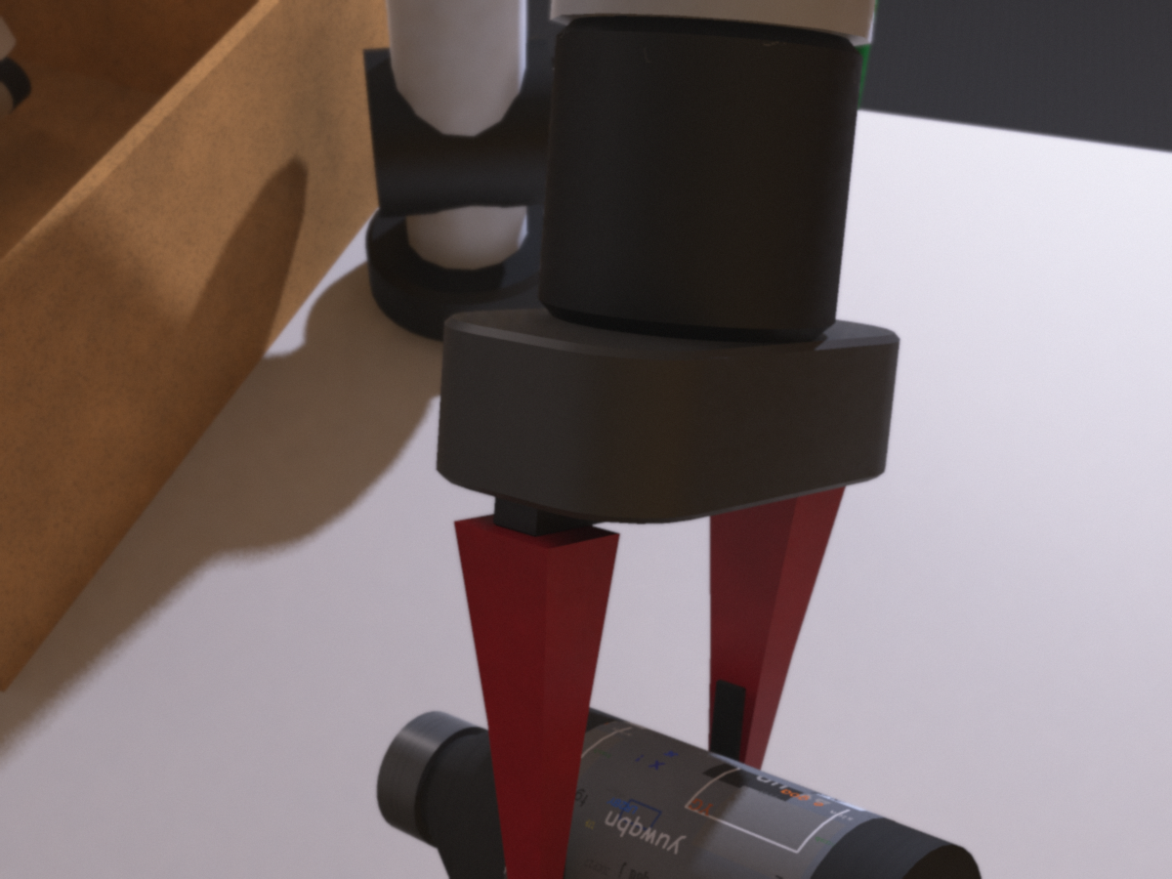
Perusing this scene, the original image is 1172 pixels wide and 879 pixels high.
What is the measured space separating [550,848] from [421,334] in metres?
0.52

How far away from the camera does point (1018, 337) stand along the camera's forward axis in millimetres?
808

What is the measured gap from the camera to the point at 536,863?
0.30m

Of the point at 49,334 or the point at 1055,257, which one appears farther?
the point at 1055,257

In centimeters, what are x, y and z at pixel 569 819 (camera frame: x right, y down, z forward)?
(-0.3, 7.4, 30.3)

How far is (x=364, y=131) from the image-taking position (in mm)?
829

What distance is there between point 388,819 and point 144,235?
14.39 inches

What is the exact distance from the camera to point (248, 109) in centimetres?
70.7

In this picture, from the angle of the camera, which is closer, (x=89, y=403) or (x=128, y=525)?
(x=89, y=403)

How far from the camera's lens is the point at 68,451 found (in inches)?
25.46

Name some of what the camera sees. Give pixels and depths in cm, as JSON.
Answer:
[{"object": "bottle", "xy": [649, 813], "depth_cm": 30.7}]

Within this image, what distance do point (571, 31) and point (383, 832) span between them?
0.40 meters

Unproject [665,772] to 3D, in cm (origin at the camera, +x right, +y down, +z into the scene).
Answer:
(1.6, 6.8, 31.6)

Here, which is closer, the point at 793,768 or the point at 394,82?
the point at 793,768

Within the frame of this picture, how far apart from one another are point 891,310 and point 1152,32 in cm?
179.5

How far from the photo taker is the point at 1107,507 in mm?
730

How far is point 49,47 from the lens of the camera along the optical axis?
3.101ft

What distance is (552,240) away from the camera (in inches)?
11.71
